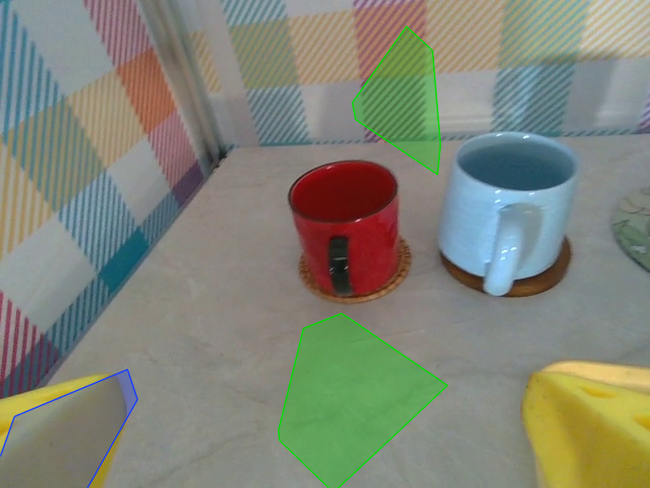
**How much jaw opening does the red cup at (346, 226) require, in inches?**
around 3.1 inches

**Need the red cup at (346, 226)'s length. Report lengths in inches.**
around 4.8 inches

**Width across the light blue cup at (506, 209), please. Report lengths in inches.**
around 3.5 inches

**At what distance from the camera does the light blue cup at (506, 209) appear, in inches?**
around 10.9 inches

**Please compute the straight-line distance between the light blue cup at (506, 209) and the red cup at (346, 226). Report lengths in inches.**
around 4.4 inches

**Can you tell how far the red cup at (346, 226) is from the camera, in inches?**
around 11.3 inches

